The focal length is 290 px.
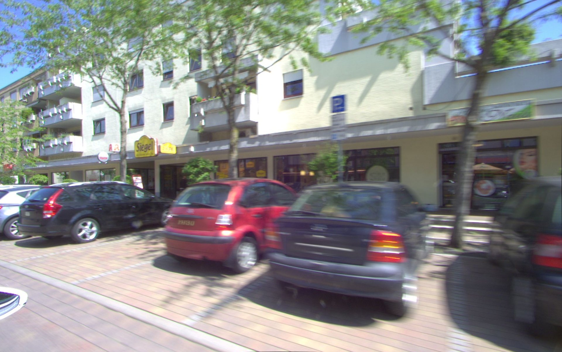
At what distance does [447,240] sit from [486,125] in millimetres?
3843

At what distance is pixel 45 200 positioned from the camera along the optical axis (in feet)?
22.2

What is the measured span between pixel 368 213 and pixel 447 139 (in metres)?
9.15

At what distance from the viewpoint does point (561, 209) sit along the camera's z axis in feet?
8.24

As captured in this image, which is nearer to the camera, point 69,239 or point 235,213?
point 235,213

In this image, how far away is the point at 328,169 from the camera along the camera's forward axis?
30.2ft

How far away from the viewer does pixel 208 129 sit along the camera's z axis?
52.2 ft

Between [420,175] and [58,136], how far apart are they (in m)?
33.2

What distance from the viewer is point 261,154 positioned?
49.9 ft

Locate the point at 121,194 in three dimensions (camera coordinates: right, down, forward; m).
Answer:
(-4.67, 0.36, 8.42)

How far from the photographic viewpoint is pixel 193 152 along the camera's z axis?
15.0 metres

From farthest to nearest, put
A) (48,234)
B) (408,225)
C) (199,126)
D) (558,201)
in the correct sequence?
(199,126) > (48,234) > (408,225) > (558,201)

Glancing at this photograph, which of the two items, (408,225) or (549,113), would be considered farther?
(549,113)

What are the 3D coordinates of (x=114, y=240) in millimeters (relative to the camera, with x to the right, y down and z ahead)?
(-4423, 1493, 7608)

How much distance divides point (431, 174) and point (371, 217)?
891 centimetres

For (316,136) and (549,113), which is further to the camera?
(316,136)

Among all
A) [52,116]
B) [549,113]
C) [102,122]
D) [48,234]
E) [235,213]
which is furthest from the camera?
[52,116]

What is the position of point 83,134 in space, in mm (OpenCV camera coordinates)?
(-19351, -4370, 28052)

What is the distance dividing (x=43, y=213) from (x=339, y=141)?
24.5ft

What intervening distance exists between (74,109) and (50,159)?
7.97 metres

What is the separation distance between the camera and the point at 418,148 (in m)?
11.2

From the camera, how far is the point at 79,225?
7233 mm

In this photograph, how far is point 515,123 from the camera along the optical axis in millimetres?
8496
